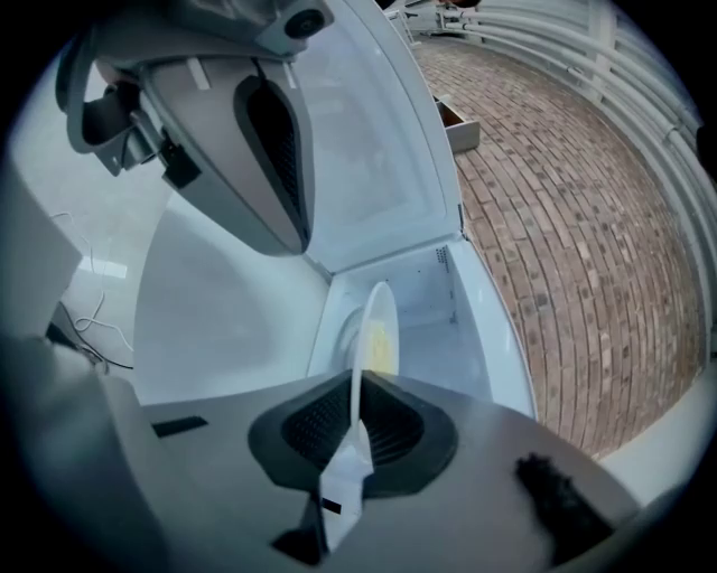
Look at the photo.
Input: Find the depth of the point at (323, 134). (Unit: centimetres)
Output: I'd estimate 14.4 cm.
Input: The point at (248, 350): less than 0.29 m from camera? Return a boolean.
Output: True
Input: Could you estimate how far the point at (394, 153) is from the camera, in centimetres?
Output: Somewhere near 15.5 cm.
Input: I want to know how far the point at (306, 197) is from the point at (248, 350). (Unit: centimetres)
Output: Best guess: 16.6 cm.
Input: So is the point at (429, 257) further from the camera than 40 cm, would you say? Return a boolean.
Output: False
